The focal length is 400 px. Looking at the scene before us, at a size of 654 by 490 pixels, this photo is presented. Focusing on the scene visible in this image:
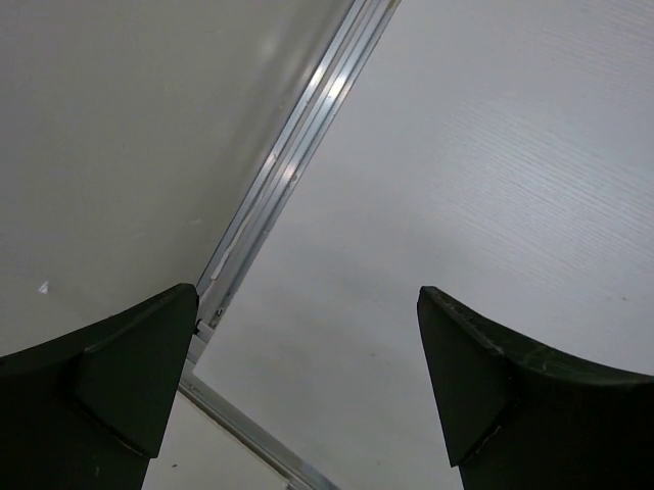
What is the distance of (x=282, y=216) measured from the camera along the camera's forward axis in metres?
0.417

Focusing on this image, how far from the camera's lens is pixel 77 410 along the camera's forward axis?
0.080 m

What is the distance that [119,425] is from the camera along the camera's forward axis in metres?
0.096

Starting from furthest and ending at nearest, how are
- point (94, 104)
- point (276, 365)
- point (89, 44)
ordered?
point (276, 365)
point (94, 104)
point (89, 44)

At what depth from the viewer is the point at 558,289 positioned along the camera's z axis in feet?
1.132

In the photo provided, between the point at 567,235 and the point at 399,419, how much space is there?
0.226m

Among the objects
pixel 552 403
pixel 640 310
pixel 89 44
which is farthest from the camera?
pixel 640 310

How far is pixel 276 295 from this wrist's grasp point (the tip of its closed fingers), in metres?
0.272

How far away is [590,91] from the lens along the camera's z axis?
0.341 metres

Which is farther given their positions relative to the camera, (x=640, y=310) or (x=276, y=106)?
(x=276, y=106)

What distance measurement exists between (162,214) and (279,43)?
0.193 m

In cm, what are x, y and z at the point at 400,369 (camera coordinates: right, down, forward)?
(7.7, 11.5, 38.1)

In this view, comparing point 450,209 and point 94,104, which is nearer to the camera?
point 94,104

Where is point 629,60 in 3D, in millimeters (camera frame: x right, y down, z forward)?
(261, -158, 334)

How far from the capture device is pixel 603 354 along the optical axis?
13.18 inches

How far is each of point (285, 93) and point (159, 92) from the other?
17.4cm

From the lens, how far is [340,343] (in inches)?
15.66

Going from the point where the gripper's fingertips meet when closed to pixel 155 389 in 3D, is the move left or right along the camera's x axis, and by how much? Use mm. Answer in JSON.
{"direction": "left", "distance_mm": 42}

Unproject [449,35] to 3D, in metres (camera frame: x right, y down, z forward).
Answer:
(0.122, -0.201, 0.374)

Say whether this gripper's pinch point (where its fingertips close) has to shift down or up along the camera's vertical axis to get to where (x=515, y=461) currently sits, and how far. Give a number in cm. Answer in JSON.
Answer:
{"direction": "down", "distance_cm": 2.4}

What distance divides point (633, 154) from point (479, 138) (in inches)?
4.81

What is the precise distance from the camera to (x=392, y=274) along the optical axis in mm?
385

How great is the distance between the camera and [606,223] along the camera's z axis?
0.336 metres

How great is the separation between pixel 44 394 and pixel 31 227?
229 mm

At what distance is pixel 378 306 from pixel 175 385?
276 mm

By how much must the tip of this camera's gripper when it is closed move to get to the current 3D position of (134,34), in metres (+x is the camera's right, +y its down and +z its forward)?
(-0.107, -0.148, 0.092)

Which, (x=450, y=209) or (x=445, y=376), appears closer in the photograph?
(x=445, y=376)
